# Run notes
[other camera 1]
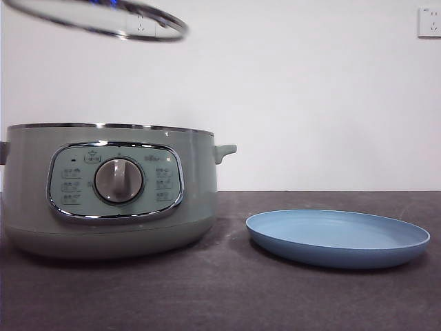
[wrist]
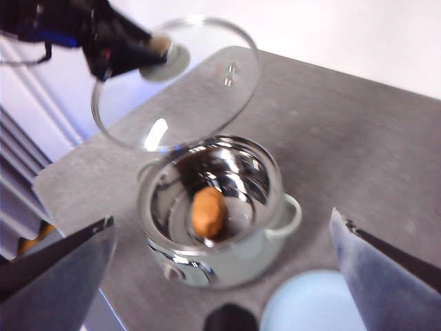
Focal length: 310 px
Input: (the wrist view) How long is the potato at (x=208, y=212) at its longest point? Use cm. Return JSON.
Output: {"answer_cm": 8.9}
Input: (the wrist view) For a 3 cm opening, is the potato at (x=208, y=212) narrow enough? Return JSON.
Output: {"answer": false}
